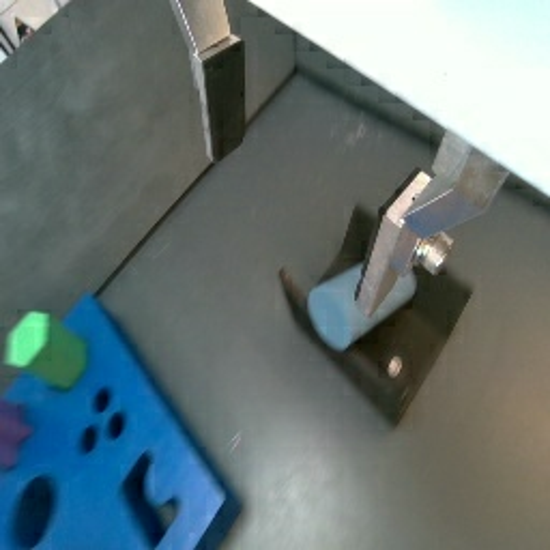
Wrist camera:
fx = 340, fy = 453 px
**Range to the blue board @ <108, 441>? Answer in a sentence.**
The camera sees the blue board @ <108, 441> at a depth of 28.8 cm.

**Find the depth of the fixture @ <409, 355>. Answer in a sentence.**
From the lens, the fixture @ <409, 355> is about 29.8 cm away.

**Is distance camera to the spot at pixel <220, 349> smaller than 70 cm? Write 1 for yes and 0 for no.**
1

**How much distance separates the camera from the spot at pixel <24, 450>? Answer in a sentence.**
Looking through the camera, the spot at pixel <24, 450> is about 30.5 cm away.

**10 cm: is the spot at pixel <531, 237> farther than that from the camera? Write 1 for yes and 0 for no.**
1

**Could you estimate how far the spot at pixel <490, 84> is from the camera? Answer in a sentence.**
The spot at pixel <490, 84> lies at roughly 6.1 cm from the camera.

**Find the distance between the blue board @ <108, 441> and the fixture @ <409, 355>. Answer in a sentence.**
The fixture @ <409, 355> lies at a distance from the blue board @ <108, 441> of about 26.9 cm.

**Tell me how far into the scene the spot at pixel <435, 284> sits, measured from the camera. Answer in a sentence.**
Along the camera's viewing axis, the spot at pixel <435, 284> is 29.4 cm out.

